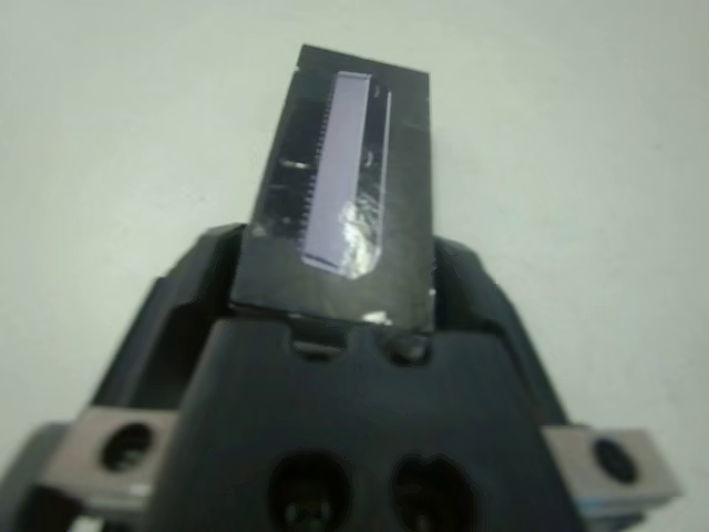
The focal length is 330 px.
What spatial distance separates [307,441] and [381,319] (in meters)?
0.037

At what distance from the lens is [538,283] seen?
0.127 metres

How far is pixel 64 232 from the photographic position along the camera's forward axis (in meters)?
0.105

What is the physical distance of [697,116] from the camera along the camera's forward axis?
0.218 metres

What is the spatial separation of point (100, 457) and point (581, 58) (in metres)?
0.313

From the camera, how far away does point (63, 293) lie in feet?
0.319

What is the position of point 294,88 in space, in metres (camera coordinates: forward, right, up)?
(0.108, -0.013, 0.059)

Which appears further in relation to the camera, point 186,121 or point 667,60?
point 667,60

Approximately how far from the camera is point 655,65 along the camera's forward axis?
0.788ft

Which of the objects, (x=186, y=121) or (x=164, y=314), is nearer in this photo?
(x=164, y=314)

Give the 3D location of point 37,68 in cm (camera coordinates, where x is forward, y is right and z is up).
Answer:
(12.9, -12.2, 8.2)

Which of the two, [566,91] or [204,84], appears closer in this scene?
[204,84]

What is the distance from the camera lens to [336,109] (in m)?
0.106

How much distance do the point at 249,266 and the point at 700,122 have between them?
1.064 feet

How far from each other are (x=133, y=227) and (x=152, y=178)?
0.067 feet

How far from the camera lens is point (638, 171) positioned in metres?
0.171

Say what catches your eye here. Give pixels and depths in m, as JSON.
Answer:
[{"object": "lid", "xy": [349, 166], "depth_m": 0.095}]

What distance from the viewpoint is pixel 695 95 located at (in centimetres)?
23.4
